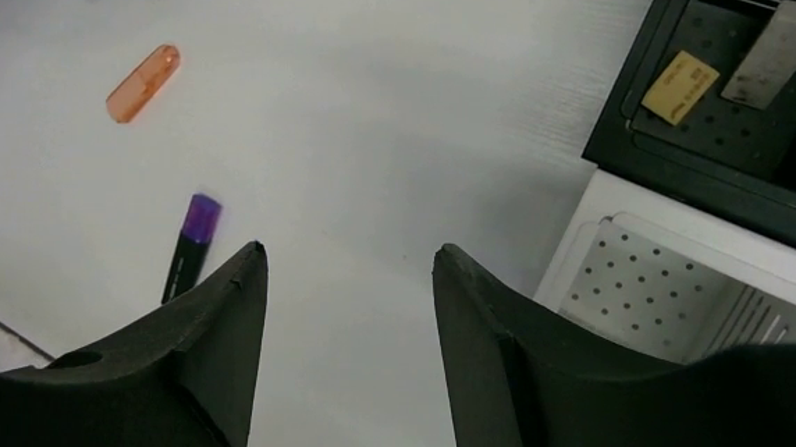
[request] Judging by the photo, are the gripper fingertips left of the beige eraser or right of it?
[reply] left
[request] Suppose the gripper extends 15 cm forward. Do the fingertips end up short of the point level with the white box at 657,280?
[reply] no
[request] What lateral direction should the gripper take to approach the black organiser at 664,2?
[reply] right
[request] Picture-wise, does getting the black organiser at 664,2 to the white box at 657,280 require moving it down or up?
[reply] down
